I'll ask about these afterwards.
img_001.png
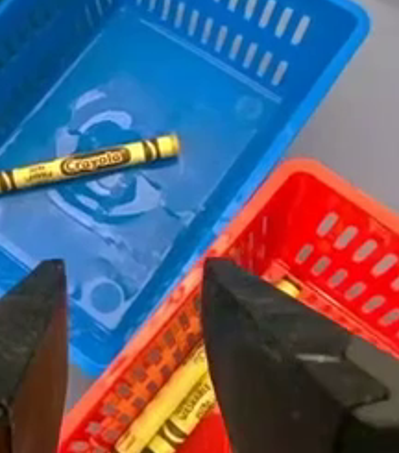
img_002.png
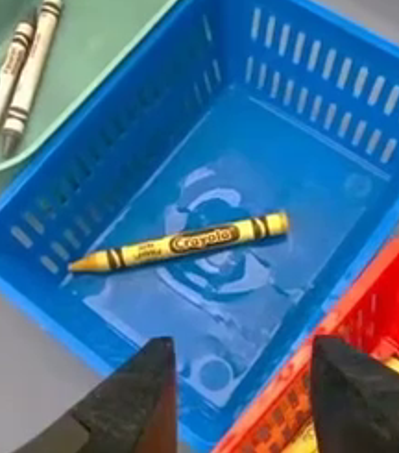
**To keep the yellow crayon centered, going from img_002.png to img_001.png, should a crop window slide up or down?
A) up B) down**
A)

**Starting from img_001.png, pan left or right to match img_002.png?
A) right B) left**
B)

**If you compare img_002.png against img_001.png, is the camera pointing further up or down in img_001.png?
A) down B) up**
A)

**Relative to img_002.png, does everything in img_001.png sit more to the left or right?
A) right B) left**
B)

